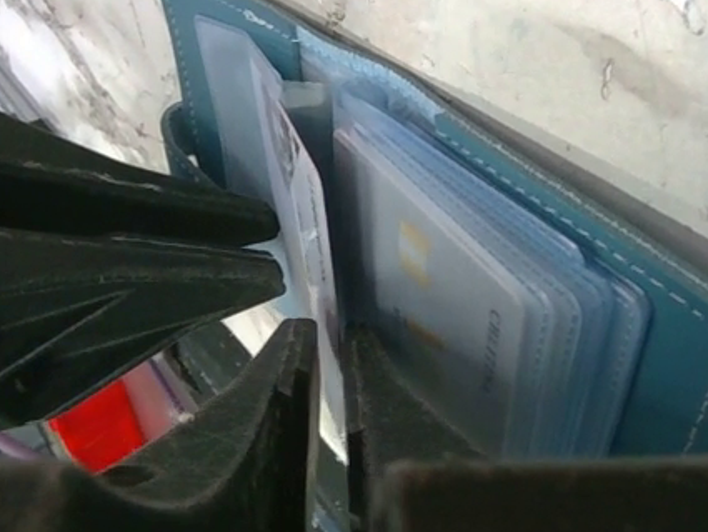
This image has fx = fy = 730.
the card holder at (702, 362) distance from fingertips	3.0 inches
